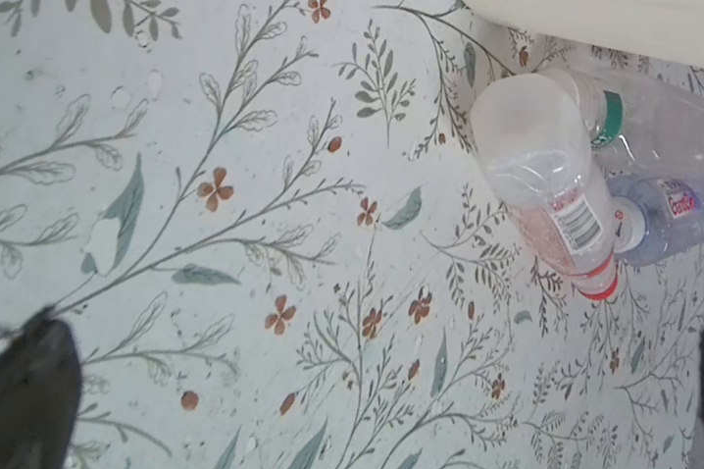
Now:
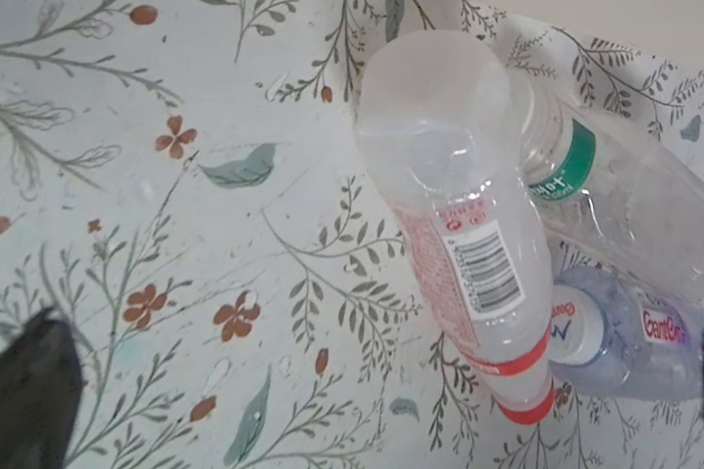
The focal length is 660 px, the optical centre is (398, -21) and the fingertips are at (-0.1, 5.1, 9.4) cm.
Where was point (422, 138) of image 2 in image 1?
[530, 162]
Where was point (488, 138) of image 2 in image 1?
[575, 149]
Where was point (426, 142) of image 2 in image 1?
[534, 163]
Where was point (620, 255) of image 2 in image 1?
[648, 169]
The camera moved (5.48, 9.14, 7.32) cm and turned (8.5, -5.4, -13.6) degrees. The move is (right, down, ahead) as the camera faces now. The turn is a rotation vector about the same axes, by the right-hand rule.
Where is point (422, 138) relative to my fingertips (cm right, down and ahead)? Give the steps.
Match in image 1: (530, 162)
Lens distortion: small
Corrected for the turn = (530, 162) rotated by (-8.5, 5.4, 13.6) degrees = (542, 314)
Disparity in y = 314 - 138 = 176 px
Pixels from centre = 314 - (-21) = 335 px
Depth = (focal length * move down - pixels from centre * move ahead) / disparity = (660 * 9.14 - 335 * 7.32) / 176 = (6032.4 - 2452.2) / 176 = 3580.2 / 176 = 20.3 cm
Right of the camera ~ 0.7 cm
Down from the camera ~ 4.6 cm
Offset = (right, down, depth) - fingertips = (0.7, 4.6, 20.3) - (-0.1, 5.1, 9.4) = (0.8, -0.5, 10.9) cm
Is that point where the fingertips would close? no
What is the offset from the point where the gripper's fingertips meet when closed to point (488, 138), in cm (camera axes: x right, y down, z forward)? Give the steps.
Match in image 1: (575, 149)
Lens distortion: small
Corrected for the turn = (575, 149) rotated by (-8.5, 5.4, 13.6) degrees = (594, 313)
Disparity in y = 313 - 138 = 175 px
Pixels from centre = 313 - (-21) = 334 px
Depth = (focal length * move down - pixels from centre * move ahead) / disparity = (660 * 9.14 - 334 * 7.32) / 175 = (6032.4 - 2444.88) / 175 = 3587.52 / 175 = 20.5 cm
Right of the camera ~ 2.8 cm
Down from the camera ~ 4.7 cm
Offset = (right, down, depth) - fingertips = (2.8, 4.7, 20.5) - (-0.1, 5.1, 9.4) = (2.9, -0.4, 11.1) cm
Is that point where the fingertips would close? no
